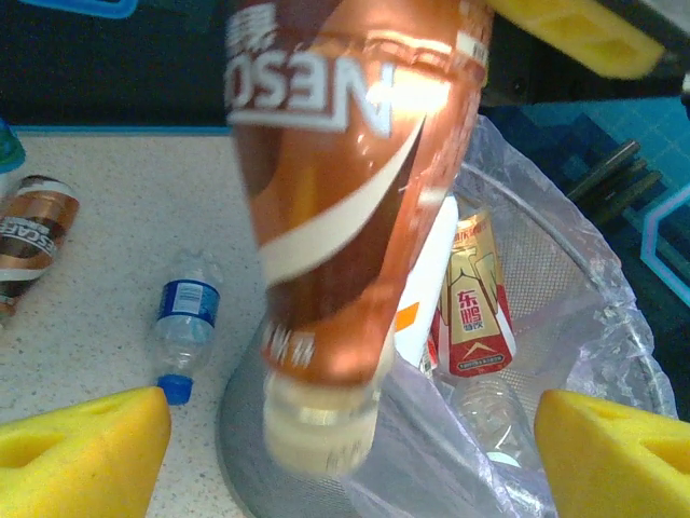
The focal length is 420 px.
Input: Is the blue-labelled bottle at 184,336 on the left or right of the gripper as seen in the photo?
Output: left
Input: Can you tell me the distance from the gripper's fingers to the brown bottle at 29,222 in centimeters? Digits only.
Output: 40.6
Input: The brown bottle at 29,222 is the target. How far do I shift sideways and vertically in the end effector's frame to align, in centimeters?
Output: 29.1 left and 6.9 down
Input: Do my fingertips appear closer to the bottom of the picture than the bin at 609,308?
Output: yes
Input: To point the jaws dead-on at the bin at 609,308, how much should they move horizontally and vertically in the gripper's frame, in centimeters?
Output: 19.6 right and 10.4 down
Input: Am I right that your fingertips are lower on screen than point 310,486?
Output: no
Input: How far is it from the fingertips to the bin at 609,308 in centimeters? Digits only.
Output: 29.9
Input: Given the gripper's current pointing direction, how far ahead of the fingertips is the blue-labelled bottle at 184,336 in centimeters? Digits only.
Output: 24.5
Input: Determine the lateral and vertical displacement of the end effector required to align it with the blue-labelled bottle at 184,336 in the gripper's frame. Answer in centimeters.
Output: 15.5 left and 16.9 down
